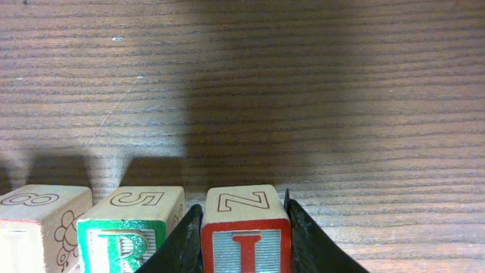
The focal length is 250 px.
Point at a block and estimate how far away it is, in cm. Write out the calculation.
Position in the image: (246, 227)
Edge pixels: (201, 229), (290, 229)
Apparent size = 290 − 201 = 89 px
Real size ≈ 2.9 cm
Distance = focal length × real size / apparent size = 250 × 2.9 / 89 = 8.1 cm
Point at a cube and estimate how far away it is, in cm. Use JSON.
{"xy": [125, 227], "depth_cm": 8.1}
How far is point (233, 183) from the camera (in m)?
0.11
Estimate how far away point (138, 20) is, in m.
0.10
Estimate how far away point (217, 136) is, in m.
0.11
